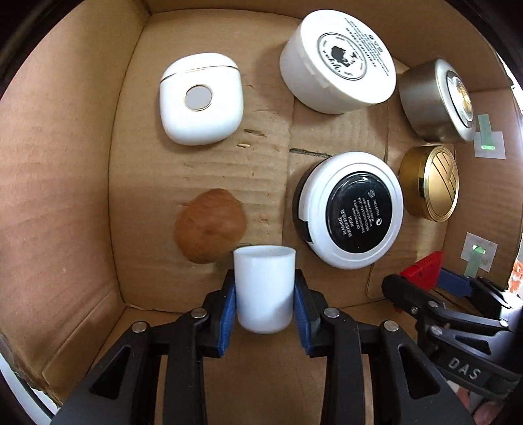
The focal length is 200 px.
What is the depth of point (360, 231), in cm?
10.9
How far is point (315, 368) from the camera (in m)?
0.092
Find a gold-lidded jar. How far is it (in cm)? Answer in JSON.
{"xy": [429, 179], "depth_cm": 10.5}
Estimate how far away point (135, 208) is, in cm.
11.0
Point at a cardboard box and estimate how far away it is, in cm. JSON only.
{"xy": [95, 183], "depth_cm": 8.8}
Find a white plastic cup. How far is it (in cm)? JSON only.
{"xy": [264, 269], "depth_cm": 8.8}
